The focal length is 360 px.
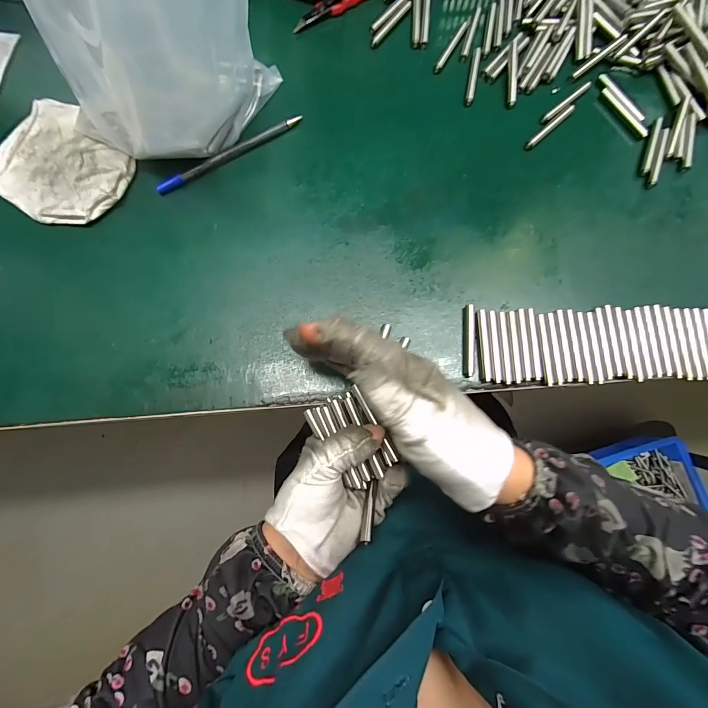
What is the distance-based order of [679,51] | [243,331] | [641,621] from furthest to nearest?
[679,51]
[243,331]
[641,621]

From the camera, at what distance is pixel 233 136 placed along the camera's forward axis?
1.035 ft

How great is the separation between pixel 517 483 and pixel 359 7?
17.68 inches

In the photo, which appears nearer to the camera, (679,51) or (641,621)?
(641,621)

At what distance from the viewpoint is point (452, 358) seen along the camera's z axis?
11.31 inches

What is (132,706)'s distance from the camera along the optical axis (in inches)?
8.23

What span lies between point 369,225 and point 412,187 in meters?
0.054

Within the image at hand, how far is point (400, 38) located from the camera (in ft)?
1.130

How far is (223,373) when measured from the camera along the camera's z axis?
0.283 m

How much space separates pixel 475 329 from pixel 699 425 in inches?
38.95

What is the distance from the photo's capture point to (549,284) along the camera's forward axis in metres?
0.296

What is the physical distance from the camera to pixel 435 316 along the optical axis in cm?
29.4

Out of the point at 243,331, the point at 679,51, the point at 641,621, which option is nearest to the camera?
the point at 641,621

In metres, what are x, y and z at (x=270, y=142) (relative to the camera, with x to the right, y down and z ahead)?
(-0.076, -0.193, 0.325)

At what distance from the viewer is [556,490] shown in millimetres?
198

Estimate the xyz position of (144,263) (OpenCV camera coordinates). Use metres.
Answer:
(-0.178, -0.077, 0.302)

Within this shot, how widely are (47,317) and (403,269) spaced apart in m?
0.299

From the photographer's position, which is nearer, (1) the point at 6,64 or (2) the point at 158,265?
(2) the point at 158,265

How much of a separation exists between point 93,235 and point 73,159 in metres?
0.067

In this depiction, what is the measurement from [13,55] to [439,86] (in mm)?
404

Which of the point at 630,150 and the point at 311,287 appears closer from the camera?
the point at 311,287

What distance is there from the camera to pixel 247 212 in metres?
0.313

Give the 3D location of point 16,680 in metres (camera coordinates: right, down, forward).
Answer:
(-1.229, 1.190, 1.296)
